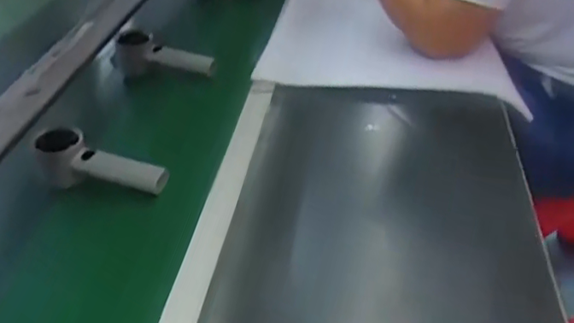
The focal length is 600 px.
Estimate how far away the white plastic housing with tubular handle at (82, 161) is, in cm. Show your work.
Edge pixels: (37, 160), (166, 168)
Real span: about 14.5 cm
Span in pixels = sqrt((166 - 37)^2 + (168 - 160)^2) = 129 px
Distance = focal length * real span / span in pixels = 600 * 14.5 / 129 = 67.4 cm
